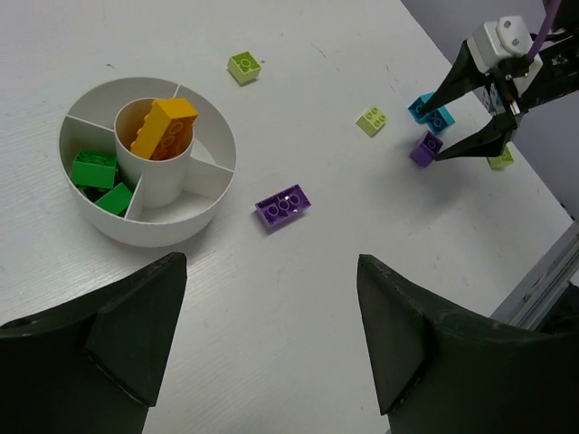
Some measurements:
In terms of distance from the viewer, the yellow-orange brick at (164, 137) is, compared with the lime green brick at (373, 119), closer.
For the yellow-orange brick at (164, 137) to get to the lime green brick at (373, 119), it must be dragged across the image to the right.
